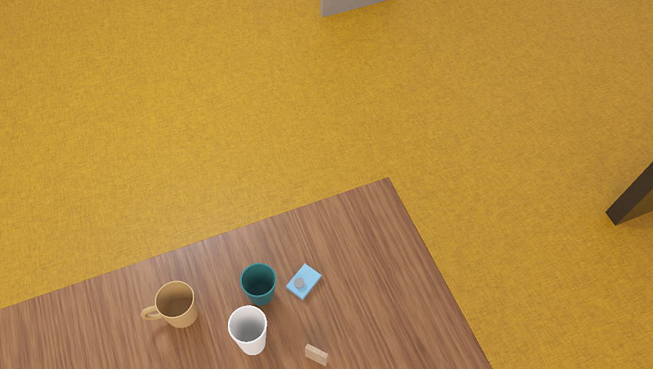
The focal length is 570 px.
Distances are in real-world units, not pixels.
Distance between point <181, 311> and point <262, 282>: 16.4 centimeters
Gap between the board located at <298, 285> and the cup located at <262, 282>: 2.5 centimeters
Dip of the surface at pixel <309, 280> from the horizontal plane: 1 degree
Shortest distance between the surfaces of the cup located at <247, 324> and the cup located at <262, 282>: 3.2 centimeters
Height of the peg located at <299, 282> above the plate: 0.7 centimeters
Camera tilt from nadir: 31 degrees
